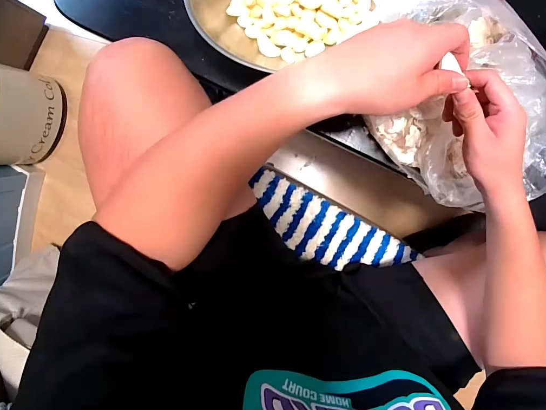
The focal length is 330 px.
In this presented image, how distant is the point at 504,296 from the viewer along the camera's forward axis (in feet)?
0.866

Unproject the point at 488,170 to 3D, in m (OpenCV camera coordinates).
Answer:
(0.185, -0.035, 0.246)

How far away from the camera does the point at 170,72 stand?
0.293 metres

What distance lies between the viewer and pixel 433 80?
0.741 ft

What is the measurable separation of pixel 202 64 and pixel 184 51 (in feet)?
0.102

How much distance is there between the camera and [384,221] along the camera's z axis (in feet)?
2.668

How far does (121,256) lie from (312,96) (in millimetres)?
172

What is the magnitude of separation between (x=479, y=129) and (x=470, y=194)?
4.58 inches

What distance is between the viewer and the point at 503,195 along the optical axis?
246mm

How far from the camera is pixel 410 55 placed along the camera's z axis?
201 millimetres

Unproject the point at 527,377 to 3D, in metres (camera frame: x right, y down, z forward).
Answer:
(0.263, 0.181, 0.239)

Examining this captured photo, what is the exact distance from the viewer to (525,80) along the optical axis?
9.91 inches

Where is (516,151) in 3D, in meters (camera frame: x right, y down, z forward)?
(0.207, -0.053, 0.231)

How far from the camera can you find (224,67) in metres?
0.373

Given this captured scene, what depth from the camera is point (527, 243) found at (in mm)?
251
